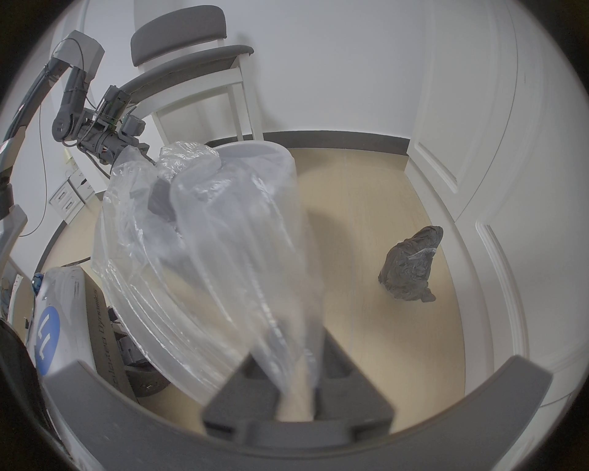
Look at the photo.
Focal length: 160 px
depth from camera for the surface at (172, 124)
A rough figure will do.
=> 69 cm
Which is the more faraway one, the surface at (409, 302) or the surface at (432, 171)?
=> The surface at (432, 171)
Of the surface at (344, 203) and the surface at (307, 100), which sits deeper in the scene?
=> The surface at (307, 100)
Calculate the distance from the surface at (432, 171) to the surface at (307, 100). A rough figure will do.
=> 62 cm
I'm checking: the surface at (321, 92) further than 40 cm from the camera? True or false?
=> True
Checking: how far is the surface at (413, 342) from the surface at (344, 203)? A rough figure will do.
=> 40 cm
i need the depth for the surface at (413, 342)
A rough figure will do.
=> 22 cm
